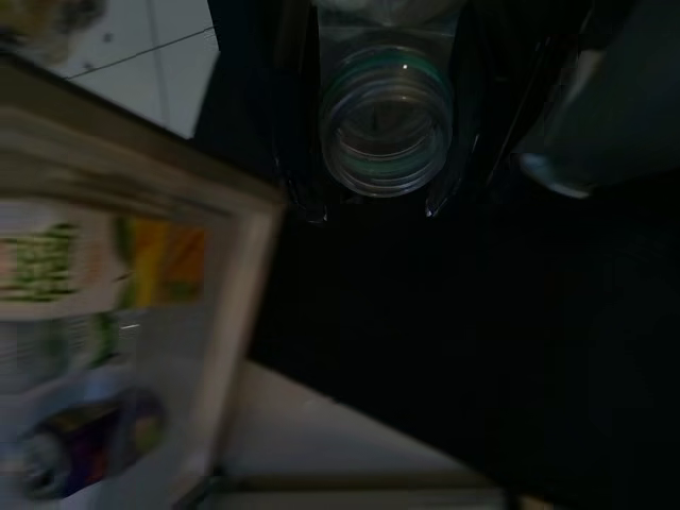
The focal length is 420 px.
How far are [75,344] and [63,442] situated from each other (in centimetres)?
7.5

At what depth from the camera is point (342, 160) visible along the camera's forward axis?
9.9cm

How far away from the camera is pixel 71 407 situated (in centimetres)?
35.8

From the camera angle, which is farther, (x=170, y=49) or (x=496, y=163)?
(x=170, y=49)

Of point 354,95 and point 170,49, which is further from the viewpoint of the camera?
point 170,49

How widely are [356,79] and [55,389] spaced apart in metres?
0.37

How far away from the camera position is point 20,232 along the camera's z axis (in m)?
0.27

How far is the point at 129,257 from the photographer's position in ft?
1.13

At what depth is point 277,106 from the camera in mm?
74

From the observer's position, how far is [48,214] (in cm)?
28.1

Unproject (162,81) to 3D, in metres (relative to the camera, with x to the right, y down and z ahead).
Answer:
(-0.339, -0.332, 0.801)

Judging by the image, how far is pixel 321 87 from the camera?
84 millimetres

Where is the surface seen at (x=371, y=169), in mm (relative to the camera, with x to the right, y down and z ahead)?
(6, -21, 102)

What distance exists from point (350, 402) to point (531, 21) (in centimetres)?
68.8

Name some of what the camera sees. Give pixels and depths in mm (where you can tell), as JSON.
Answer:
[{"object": "juice carton", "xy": [96, 266], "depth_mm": 315}, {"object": "clear bottle", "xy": [385, 117]}]

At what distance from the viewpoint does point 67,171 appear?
1.078ft

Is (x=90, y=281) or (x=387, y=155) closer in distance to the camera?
(x=387, y=155)
